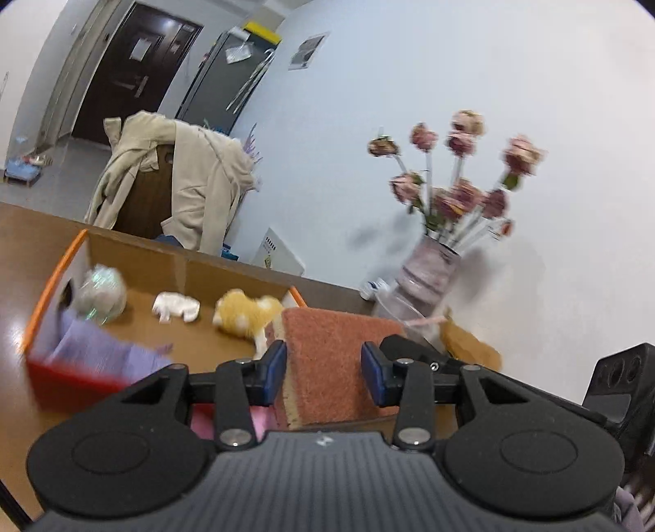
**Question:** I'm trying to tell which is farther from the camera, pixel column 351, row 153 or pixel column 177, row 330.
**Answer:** Pixel column 351, row 153 is the more distant one.

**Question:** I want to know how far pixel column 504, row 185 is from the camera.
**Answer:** Around 51.5cm.

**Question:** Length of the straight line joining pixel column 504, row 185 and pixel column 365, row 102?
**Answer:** ~94.6cm

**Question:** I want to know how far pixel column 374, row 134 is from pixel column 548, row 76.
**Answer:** It comes to 73.3cm.

